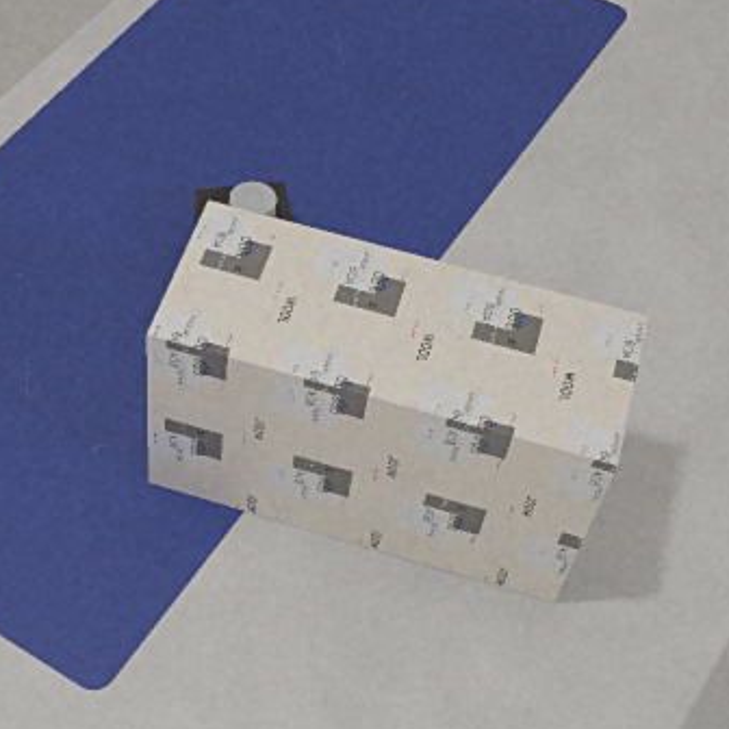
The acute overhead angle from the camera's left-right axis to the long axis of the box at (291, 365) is 15 degrees.
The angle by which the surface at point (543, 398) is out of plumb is 90 degrees.
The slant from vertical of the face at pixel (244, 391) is 0 degrees.
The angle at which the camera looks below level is 51 degrees.
